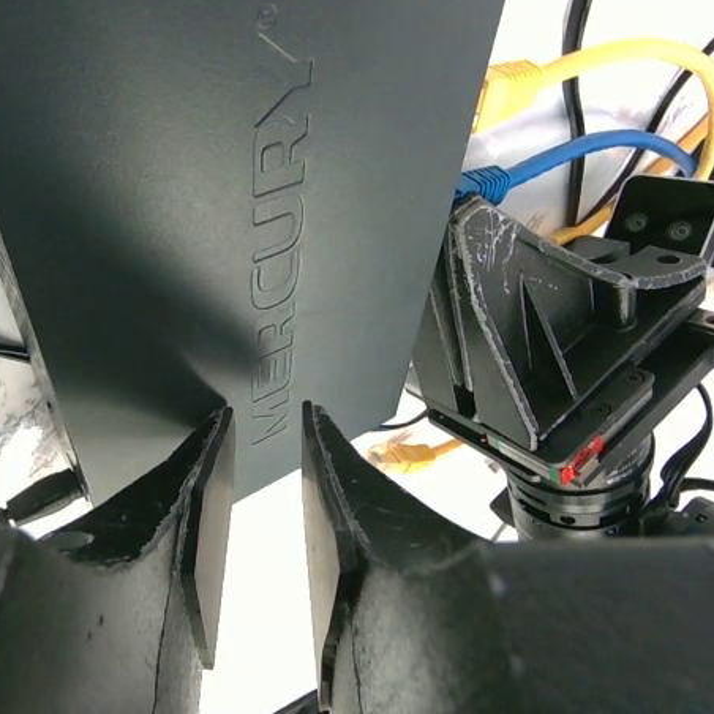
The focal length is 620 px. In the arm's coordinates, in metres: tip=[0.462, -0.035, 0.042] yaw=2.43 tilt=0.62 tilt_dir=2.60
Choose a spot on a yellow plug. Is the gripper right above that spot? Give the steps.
Yellow plug: at (514, 82)
Going straight down, the gripper lands at: (248, 400)
Offset right in the image ≈ 0.094 m
Offset up in the image ≈ 0.052 m
Image right, in the arm's axes = (cos(yaw), sin(yaw)) = (cos(2.43), sin(2.43)) = (-0.757, 0.653)
Image up, in the arm's axes = (-sin(yaw), cos(yaw)) = (-0.653, -0.757)
Move = offset right × image right + offset up × image up = 0.094 × (-0.757, 0.653) + 0.052 × (-0.653, -0.757) = (-0.105, 0.022) m
New position = tip + move = (0.462, -0.035) + (-0.105, 0.022) = (0.357, -0.013) m
Length of the move = √((-0.105)² + 0.022²) = 0.107 m
Lined up (within 0.02 m)? 0.107 ≥ 0.02, so no
